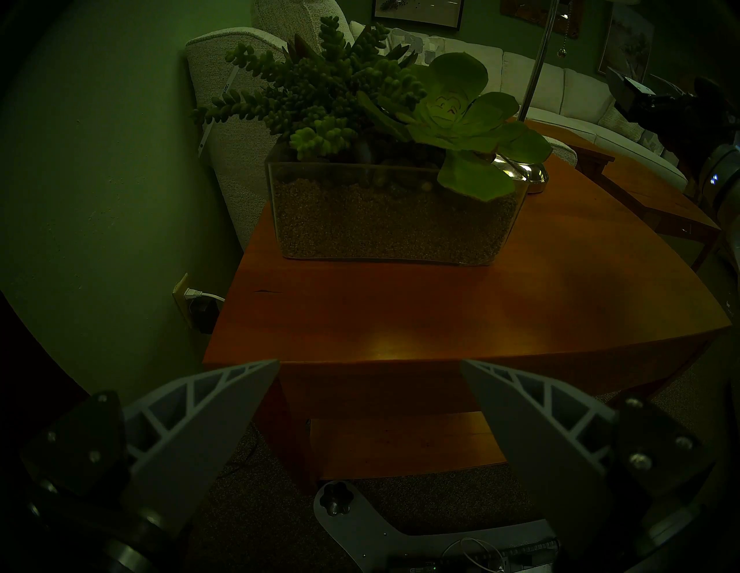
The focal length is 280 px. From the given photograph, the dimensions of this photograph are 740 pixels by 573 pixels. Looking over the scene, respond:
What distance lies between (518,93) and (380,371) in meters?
3.079

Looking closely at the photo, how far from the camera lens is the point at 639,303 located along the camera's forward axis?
24.9 cm

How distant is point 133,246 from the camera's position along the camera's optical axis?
0.436 meters

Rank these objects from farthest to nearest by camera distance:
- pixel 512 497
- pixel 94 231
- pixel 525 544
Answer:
pixel 512 497 > pixel 525 544 > pixel 94 231

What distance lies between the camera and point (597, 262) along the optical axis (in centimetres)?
29.7

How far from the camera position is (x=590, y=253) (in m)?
0.311

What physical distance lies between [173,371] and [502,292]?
2.188 feet

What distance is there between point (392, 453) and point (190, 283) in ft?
2.011

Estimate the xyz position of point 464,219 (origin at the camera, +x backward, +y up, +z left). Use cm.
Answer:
(-23.8, 5.9, -8.3)

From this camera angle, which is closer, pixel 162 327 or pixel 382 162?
pixel 382 162

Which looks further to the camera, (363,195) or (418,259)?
(418,259)

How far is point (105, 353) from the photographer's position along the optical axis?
0.369 meters

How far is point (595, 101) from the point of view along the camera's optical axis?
2.269 metres

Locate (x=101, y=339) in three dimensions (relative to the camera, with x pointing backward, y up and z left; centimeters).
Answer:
(-36.1, -7.9, 41.1)

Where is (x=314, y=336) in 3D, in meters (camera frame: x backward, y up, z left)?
(-0.197, -0.035, 0.038)

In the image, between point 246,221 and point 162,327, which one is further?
point 246,221

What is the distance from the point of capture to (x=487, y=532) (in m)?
0.542

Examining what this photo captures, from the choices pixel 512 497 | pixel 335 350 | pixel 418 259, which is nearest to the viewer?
pixel 335 350

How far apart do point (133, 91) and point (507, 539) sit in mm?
1172

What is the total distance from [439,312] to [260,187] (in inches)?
25.22

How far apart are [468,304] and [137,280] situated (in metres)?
0.544

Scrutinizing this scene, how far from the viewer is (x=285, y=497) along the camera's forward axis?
24.18 inches

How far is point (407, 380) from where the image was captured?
203mm
